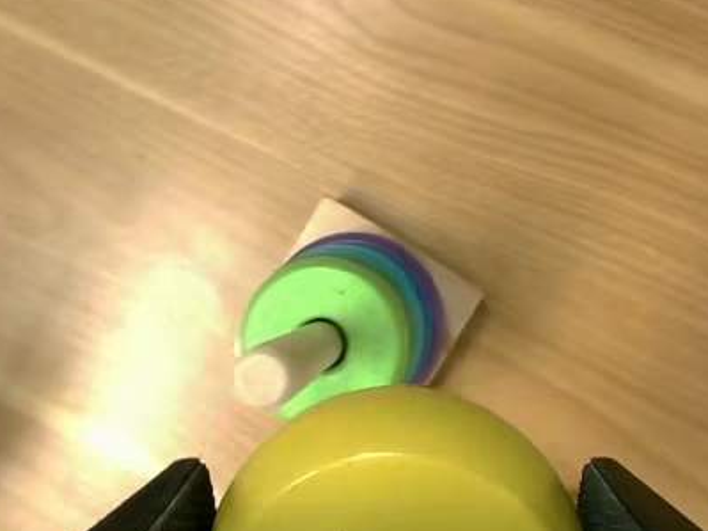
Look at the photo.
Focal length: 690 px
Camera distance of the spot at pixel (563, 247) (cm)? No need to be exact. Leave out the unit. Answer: 32
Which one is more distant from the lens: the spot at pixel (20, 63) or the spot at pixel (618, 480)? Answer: spot at pixel (20, 63)
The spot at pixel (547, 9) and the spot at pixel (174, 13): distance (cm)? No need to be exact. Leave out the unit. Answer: 18
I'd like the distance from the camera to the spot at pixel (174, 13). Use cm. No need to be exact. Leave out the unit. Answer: 34
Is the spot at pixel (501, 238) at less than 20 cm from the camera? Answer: No.
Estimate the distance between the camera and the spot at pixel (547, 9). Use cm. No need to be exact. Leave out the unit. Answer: 32
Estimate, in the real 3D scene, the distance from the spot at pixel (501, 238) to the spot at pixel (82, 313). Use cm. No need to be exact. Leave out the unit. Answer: 21
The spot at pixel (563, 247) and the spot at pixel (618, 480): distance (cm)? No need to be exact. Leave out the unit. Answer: 25
